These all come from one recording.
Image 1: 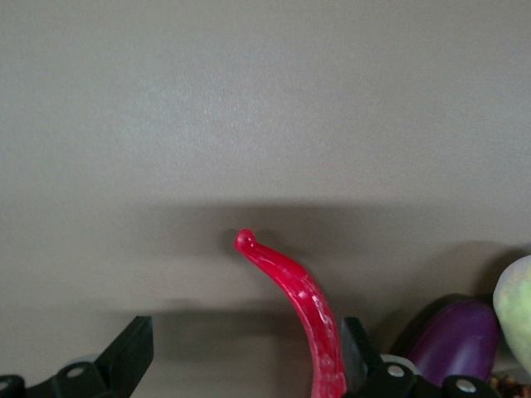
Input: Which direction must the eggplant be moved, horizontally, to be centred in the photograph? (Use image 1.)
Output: Left
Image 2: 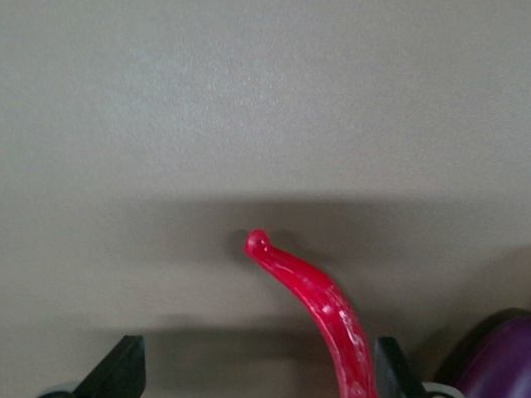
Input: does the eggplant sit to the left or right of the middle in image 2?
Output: Right
